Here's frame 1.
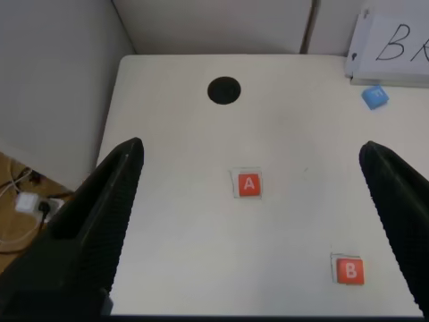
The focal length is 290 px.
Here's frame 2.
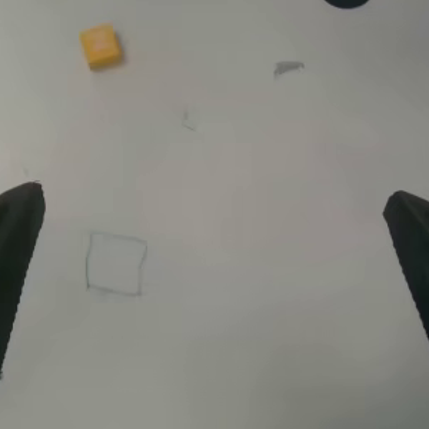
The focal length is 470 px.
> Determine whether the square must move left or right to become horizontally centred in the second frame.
right
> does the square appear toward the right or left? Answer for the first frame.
right
